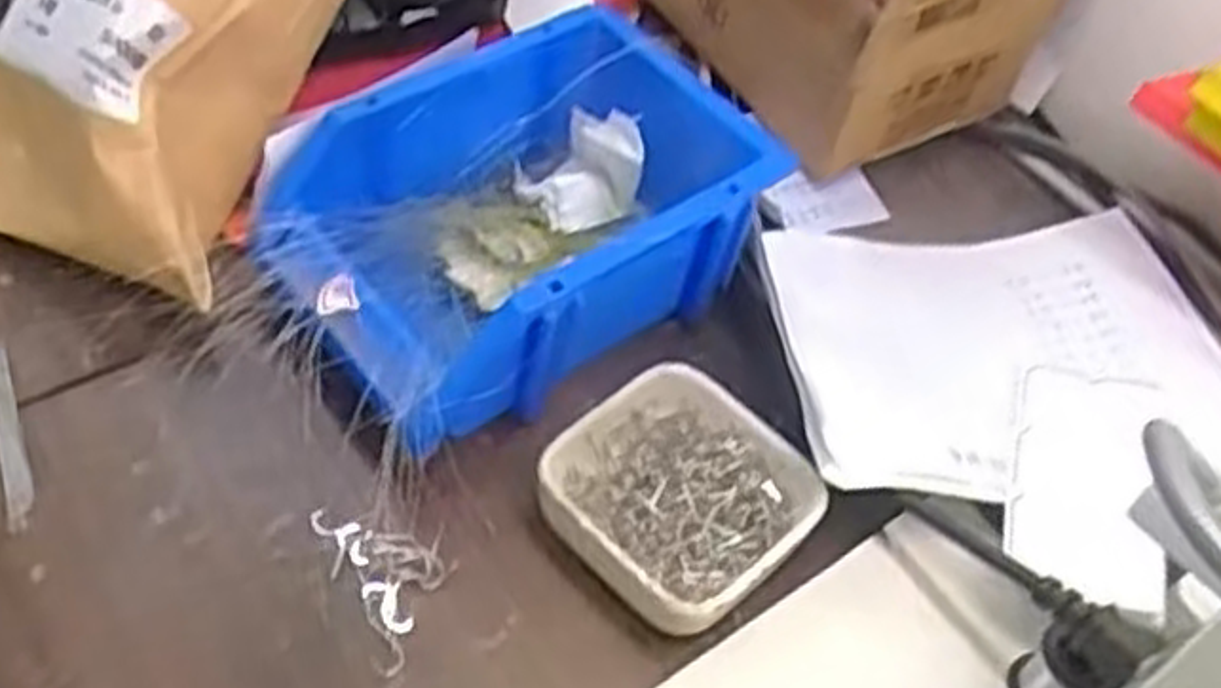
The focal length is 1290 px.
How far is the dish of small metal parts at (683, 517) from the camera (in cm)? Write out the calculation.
Opposite edges: (593, 408), (765, 579)
True size ~ 8.7 cm
Apparent size = sqrt((765 - 593)**2 + (579 - 408)**2) = 243 px
Depth = focal length * true size / apparent size = 1290 * 8.7 / 243 = 46.2 cm
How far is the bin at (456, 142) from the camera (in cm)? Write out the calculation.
Opposite edges: (330, 349), (735, 105)
True size ~ 18.9 cm
Apparent size = sqrt((735 - 330)**2 + (349 - 105)**2) = 473 px
Depth = focal length * true size / apparent size = 1290 * 18.9 / 473 = 51.5 cm
